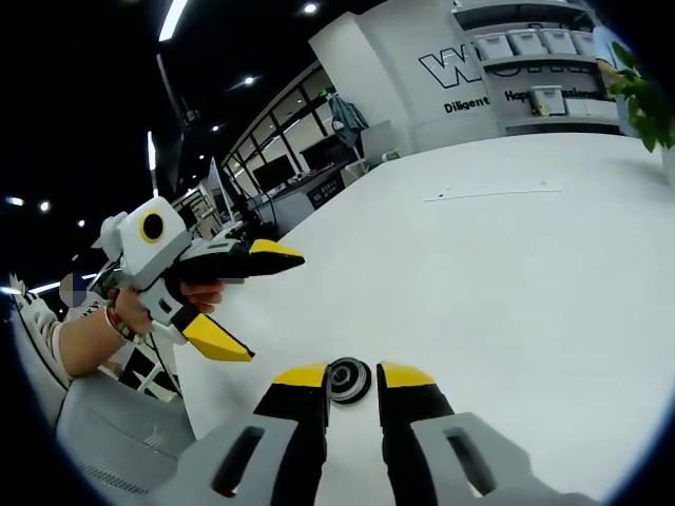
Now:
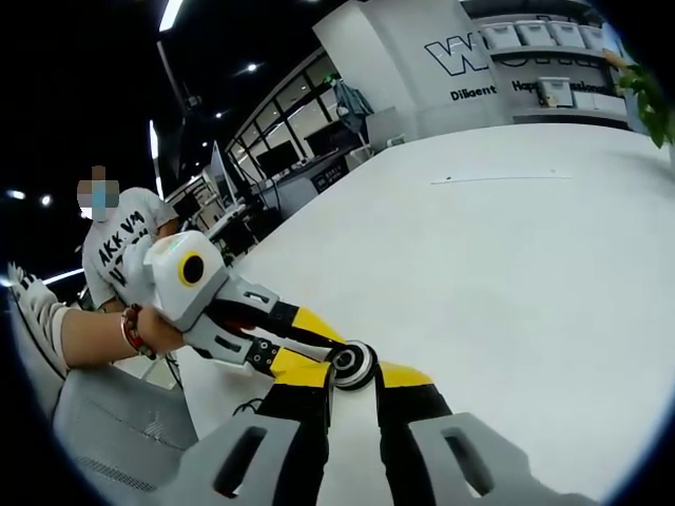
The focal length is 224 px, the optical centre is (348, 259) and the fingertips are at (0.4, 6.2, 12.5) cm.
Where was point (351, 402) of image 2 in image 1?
[348, 415]
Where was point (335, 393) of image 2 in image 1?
[332, 406]
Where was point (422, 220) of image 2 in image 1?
[416, 237]
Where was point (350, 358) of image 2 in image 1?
[346, 375]
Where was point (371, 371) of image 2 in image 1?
[366, 386]
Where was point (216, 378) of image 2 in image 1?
[218, 392]
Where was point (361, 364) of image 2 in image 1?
[356, 379]
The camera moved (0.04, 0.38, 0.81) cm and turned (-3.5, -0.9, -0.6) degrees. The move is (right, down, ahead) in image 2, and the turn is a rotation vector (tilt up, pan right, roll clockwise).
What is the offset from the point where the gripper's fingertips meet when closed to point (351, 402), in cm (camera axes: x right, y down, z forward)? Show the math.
In image 1: (348, 415)
Lens distortion: too large to triangulate
Depth ≈ 14.9 cm
Right of the camera ≈ 0.3 cm
Down from the camera ≈ 11.1 cm
From the fingertips = (right, down, depth) − fingertips = (0.3, 11.1, 14.9) − (0.4, 6.2, 12.5) = (-0.1, 4.9, 2.4) cm
Between the fingers? no
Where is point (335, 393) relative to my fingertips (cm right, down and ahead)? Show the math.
In image 1: (332, 406)
Lens distortion: too large to triangulate
Depth ≈ 16.0 cm
Right of the camera ≈ -1.0 cm
Down from the camera ≈ 11.0 cm
From the fingertips = (right, down, depth) − fingertips = (-1.0, 11.0, 16.0) − (0.4, 6.2, 12.5) = (-1.4, 4.8, 3.5) cm
Between the fingers? no
